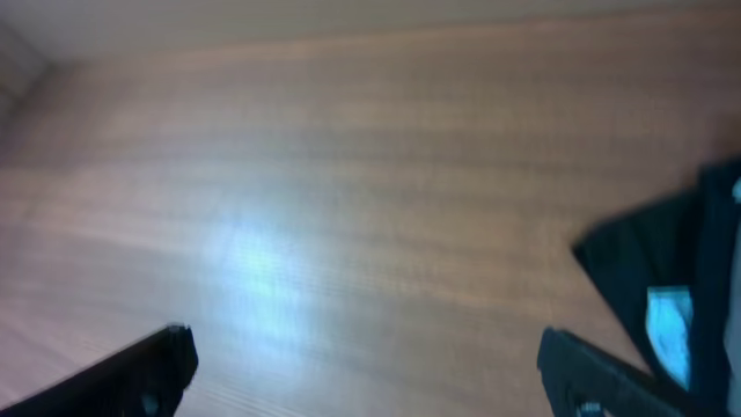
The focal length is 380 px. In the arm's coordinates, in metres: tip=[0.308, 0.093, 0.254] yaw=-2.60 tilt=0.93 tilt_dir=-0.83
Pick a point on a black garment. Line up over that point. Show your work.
Black garment: at (662, 247)
Where the gripper would land: (445, 385)
Error right in the image ~ 0.192 m
Error up in the image ~ 0.105 m
Image right, in the arm's axes = (cos(yaw), sin(yaw)) = (cos(-2.60), sin(-2.60)) = (-0.857, -0.516)
Image up, in the arm's axes = (-sin(yaw), cos(yaw)) = (0.516, -0.857)
Move = error right * image right + error up * image up = 0.192 * (-0.857, -0.516) + 0.105 * (0.516, -0.857) = (-0.110, -0.189) m
Target = tip + move = (0.308, 0.093) + (-0.110, -0.189) = (0.198, -0.096) m
Length of the move = sqrt((-0.110)**2 + (-0.189)**2) = 0.219 m
Lined up before the move (within 0.02 m)? 0.219 >= 0.02, so no
